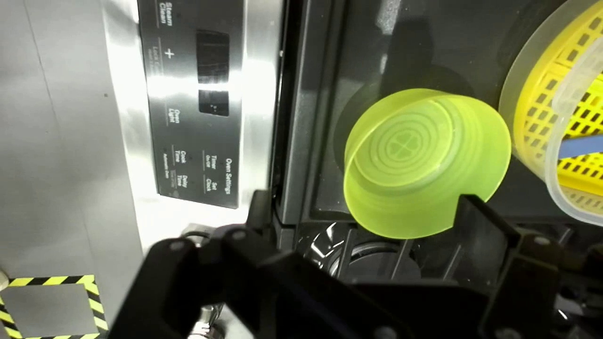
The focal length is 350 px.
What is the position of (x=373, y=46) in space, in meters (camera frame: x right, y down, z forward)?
(0.050, -0.089, 0.246)

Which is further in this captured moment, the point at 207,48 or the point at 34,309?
the point at 34,309

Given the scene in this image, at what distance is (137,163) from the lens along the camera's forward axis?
312mm

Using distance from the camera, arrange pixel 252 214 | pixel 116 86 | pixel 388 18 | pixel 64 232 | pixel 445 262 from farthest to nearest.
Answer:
pixel 64 232
pixel 445 262
pixel 116 86
pixel 388 18
pixel 252 214

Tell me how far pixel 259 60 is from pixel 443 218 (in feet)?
0.647

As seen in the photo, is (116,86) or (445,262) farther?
(445,262)

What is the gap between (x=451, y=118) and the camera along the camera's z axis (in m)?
0.277

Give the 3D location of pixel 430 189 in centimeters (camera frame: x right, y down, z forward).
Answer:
(11.2, 1.6, 30.3)

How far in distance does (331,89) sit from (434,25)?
83mm

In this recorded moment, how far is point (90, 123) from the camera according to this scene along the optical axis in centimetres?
128.5

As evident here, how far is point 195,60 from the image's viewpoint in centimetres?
26.7

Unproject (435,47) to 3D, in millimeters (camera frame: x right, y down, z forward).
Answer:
(96, -89, 250)

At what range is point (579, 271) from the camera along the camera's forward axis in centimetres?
11.2

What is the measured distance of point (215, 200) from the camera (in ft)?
1.098

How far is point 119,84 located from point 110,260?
1611mm

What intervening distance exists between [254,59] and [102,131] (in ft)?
4.132

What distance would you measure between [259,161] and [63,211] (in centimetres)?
151.0

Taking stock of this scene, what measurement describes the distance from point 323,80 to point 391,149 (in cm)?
8.5

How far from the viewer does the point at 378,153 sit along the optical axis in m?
0.289

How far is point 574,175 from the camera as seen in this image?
29.6 cm

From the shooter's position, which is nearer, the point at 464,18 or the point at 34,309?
the point at 464,18

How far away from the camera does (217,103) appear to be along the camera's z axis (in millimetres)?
284

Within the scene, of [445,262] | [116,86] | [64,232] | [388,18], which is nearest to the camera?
[388,18]
